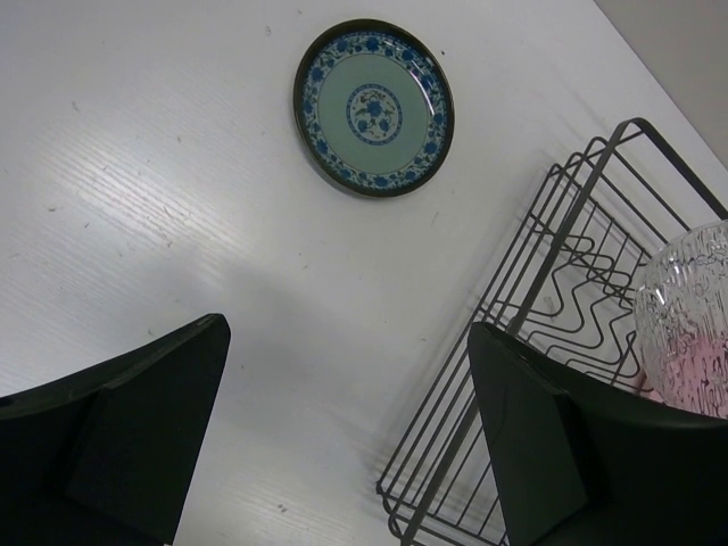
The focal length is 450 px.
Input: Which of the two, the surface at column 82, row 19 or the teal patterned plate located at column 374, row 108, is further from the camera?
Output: teal patterned plate located at column 374, row 108
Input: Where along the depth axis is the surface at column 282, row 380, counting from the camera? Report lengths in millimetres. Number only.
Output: 381
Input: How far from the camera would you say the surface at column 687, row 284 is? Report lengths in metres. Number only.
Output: 0.351
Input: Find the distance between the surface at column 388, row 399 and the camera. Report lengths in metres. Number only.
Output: 0.419
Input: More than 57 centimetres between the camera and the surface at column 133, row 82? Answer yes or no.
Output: no
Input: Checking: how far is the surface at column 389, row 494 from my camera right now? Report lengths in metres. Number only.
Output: 0.417
